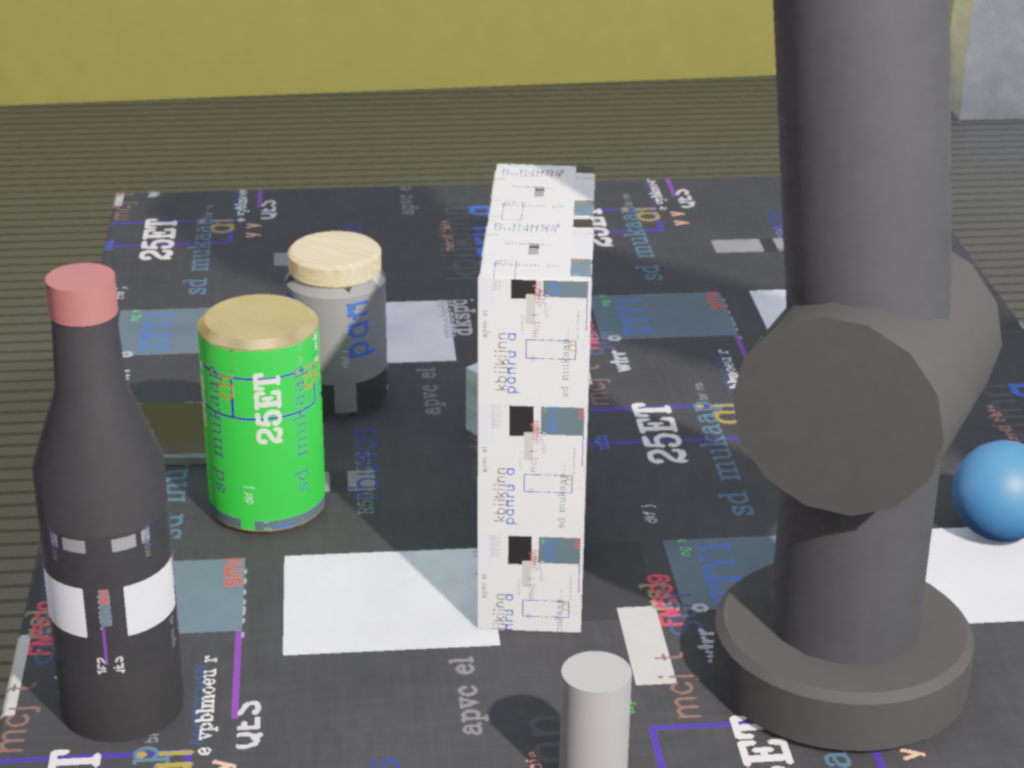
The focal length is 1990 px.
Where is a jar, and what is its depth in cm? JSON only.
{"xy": [344, 316], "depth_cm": 120.7}
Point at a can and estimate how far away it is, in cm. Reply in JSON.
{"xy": [262, 412], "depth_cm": 108.0}
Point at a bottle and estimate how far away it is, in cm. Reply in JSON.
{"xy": [104, 526], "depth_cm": 89.7}
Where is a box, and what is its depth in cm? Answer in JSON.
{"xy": [534, 397], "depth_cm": 97.4}
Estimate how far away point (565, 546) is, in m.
1.012
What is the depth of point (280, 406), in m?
1.082
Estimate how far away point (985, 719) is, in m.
0.974
